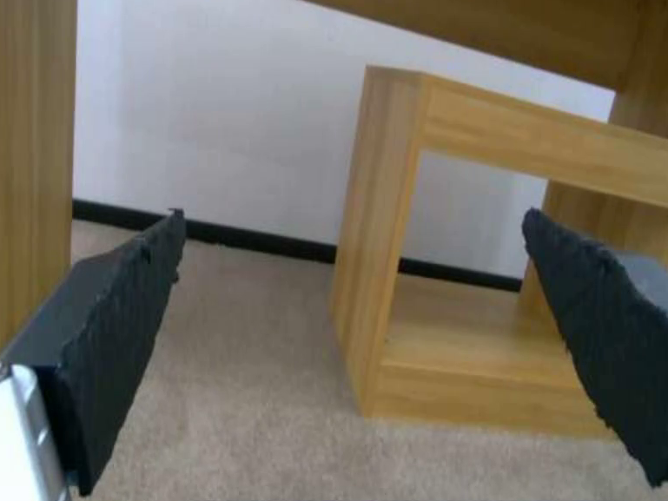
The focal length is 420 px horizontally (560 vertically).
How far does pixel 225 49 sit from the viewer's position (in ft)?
3.843

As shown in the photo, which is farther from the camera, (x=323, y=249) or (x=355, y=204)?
(x=323, y=249)

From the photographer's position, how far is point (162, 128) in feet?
3.958

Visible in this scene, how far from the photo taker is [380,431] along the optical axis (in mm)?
786

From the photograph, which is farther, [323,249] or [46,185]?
[323,249]

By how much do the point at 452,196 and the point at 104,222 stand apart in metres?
1.076

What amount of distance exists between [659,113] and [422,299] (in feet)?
1.984

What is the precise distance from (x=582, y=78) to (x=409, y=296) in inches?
23.13

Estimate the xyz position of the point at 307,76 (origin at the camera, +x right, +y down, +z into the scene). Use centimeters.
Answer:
(-7.9, -38.3, 122.4)

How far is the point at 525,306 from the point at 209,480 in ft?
2.926

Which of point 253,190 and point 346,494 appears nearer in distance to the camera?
point 346,494

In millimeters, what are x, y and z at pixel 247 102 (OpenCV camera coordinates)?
(-254, -325, 1221)

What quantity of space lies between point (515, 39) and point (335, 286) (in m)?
0.623

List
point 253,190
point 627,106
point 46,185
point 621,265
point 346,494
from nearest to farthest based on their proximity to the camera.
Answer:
point 621,265 < point 346,494 < point 46,185 < point 627,106 < point 253,190

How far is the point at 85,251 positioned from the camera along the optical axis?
1.099 meters

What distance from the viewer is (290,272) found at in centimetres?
126.8

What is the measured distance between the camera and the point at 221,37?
1162 mm

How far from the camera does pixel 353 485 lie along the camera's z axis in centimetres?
67.2

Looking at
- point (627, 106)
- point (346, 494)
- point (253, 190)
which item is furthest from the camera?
point (253, 190)

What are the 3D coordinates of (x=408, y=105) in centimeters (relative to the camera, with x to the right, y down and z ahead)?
(12.5, -18.3, 70.4)

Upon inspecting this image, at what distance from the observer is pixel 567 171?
737 millimetres

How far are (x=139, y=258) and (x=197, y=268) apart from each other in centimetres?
111.4

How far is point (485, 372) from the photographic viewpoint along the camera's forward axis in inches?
32.66
